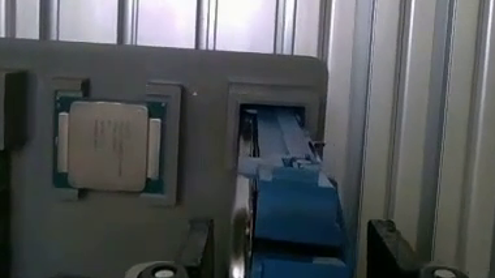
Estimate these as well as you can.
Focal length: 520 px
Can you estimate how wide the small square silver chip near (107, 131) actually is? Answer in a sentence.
To grasp the small square silver chip near (107, 131), the gripper must open about 3.7 centimeters.
